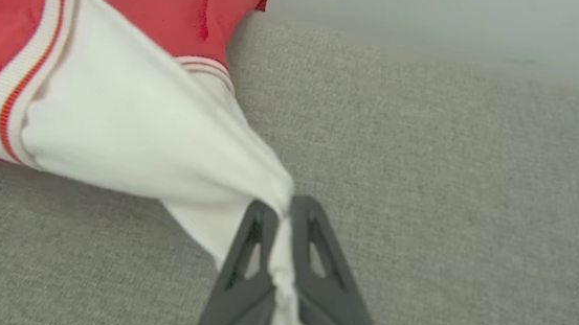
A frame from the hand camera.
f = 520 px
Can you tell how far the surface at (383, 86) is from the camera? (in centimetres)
Roughly 29.1 centimetres from the viewpoint.
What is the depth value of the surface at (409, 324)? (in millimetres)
About 198 millimetres from the camera.
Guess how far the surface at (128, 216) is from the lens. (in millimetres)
That's 206 millimetres.
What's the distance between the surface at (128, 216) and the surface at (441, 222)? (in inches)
Around 5.4 inches, point to point.
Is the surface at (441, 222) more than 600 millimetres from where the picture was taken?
No.
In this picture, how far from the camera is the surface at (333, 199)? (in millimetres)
230 millimetres or so.
